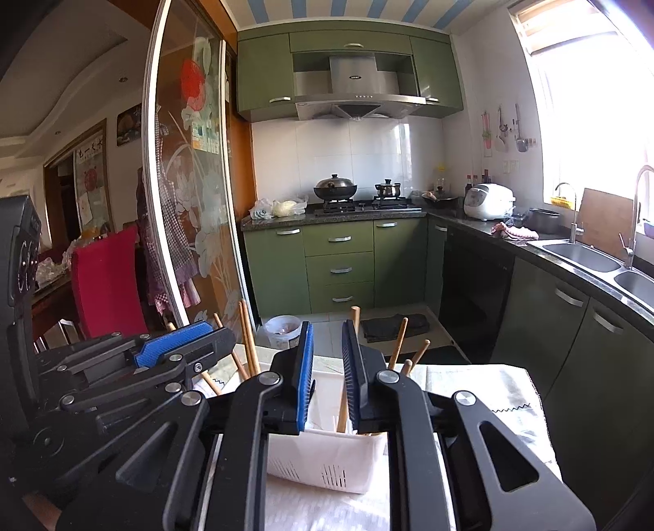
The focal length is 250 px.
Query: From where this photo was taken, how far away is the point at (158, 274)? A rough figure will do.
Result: Roughly 101 cm
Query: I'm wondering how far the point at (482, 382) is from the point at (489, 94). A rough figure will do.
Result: Roughly 197 cm
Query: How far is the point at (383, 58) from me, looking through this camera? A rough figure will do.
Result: Roughly 146 cm
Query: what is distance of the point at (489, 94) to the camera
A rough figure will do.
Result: Roughly 122 cm
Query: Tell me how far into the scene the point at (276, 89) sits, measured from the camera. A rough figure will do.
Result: Roughly 145 cm
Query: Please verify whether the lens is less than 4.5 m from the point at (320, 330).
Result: Yes
